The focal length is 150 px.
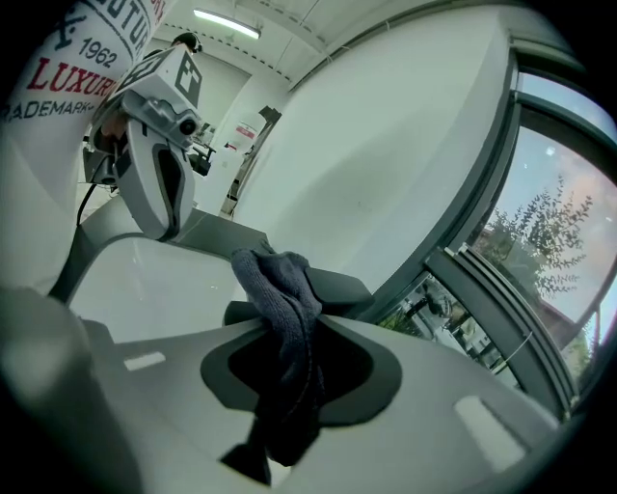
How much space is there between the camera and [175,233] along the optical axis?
97 mm

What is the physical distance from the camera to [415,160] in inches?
8.45

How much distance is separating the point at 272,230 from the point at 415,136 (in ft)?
1.799

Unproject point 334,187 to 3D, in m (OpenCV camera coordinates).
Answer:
(0.078, -0.148, 0.373)

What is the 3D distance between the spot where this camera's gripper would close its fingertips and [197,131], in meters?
0.211

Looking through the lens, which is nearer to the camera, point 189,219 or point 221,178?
point 189,219

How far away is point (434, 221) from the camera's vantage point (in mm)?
313

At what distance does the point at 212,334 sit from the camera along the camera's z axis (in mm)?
63

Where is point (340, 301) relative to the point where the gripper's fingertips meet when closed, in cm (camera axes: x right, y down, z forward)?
(4.1, 0.3, 2.5)

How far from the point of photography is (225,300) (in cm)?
26.3

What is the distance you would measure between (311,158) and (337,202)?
297mm

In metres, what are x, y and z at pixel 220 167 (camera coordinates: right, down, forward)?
(-0.895, -0.795, 1.314)

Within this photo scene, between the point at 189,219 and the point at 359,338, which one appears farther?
the point at 189,219

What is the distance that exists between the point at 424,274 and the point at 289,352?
556 mm

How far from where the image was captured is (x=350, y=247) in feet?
0.924

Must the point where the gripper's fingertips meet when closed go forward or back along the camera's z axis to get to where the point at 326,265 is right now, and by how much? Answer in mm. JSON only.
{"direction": "forward", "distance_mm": 209}

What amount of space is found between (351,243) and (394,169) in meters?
0.176

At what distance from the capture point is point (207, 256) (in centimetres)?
30.7

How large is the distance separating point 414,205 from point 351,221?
0.432ft

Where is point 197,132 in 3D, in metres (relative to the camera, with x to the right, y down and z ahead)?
(-0.122, -0.124, 0.118)

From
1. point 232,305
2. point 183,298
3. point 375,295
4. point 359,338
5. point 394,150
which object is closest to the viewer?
point 359,338

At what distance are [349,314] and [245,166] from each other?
145.66 inches

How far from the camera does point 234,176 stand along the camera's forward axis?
1.411m

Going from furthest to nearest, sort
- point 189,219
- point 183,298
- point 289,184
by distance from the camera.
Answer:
point 289,184
point 189,219
point 183,298

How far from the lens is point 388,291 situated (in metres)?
0.437

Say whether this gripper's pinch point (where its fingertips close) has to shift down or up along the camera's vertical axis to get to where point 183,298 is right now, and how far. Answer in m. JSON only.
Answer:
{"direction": "down", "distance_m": 0.050}

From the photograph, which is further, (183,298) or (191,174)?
(183,298)
